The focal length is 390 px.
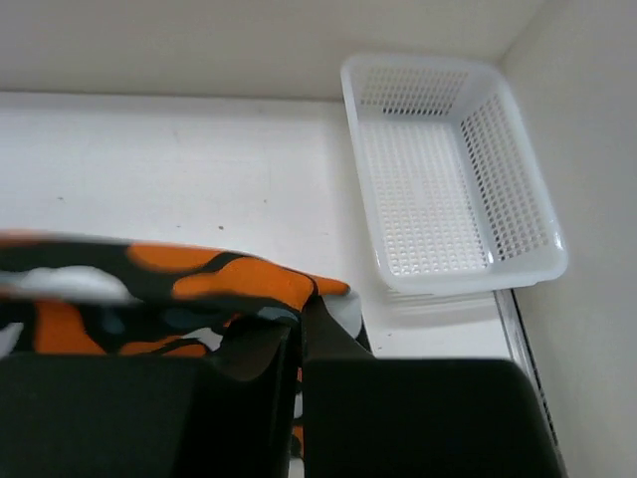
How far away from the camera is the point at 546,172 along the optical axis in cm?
53.1

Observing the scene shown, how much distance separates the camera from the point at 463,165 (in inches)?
25.01

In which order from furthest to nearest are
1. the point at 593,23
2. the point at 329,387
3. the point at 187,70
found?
the point at 187,70 > the point at 593,23 > the point at 329,387

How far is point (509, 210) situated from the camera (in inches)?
22.37

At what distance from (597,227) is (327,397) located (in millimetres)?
551

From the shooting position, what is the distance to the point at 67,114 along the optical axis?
53.4cm

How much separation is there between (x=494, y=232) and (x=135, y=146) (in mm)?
537

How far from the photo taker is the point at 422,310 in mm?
541

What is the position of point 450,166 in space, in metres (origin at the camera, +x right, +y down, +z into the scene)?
(0.213, -0.127, 0.630)

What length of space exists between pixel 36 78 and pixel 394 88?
0.498 meters

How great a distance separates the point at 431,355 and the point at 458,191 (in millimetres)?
260

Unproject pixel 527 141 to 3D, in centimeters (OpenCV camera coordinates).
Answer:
(29.5, -14.6, 54.7)

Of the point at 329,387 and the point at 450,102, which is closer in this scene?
the point at 329,387

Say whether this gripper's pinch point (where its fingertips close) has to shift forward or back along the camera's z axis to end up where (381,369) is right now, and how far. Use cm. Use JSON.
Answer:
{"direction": "back", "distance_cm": 11.7}

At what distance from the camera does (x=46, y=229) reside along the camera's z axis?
18.87 inches

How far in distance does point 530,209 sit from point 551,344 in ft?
0.640

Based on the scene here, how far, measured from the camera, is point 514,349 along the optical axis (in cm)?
55.2

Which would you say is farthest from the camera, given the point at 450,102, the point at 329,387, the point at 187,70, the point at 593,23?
the point at 450,102

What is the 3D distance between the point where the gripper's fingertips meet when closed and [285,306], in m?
0.037

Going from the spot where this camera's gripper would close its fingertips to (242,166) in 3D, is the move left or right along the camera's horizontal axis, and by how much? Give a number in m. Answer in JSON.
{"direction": "left", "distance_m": 0.103}

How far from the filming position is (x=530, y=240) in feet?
1.753

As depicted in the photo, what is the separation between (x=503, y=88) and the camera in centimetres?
57.6

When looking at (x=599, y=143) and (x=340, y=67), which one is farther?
(x=340, y=67)

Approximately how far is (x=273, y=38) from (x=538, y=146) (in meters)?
0.392

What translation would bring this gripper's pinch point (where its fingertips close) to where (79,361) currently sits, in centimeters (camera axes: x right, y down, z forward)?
(-1.4, -0.6, -11.6)

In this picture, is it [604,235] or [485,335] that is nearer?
[604,235]

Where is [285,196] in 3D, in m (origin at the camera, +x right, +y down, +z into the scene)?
(-0.048, -0.069, 0.557)
